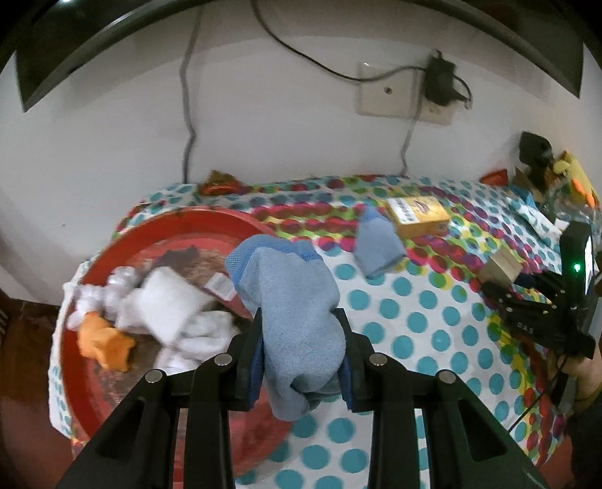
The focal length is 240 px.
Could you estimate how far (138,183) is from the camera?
14.06 inches

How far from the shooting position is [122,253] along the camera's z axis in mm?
270

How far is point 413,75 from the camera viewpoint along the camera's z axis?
24.6 cm

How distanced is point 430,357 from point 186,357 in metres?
0.222

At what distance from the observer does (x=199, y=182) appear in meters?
0.376

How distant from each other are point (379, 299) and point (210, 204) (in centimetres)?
27.9

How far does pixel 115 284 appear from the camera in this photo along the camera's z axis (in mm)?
209

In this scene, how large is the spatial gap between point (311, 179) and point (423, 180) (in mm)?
207

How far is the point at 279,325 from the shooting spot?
87 mm

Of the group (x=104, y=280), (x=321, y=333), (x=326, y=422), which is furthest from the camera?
(x=104, y=280)

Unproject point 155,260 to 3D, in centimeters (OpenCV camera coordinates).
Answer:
(-19.9, 2.0, 27.9)

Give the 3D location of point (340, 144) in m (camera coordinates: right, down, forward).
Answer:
(0.061, -0.158, 0.343)

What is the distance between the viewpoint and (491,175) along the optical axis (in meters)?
0.367

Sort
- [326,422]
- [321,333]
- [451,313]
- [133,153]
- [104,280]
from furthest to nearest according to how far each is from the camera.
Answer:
1. [133,153]
2. [104,280]
3. [451,313]
4. [326,422]
5. [321,333]

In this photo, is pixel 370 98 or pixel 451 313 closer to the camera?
pixel 451 313

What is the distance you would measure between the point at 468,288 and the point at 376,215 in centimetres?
14.8

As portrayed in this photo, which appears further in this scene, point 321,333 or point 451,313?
point 451,313

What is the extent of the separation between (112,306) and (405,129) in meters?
0.474

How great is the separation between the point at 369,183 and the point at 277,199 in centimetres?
15.4

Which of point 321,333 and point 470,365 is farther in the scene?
point 470,365

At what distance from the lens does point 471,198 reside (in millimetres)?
349

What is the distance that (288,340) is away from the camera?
0.272ft

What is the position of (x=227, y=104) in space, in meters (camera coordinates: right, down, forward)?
(-0.105, -0.202, 0.282)
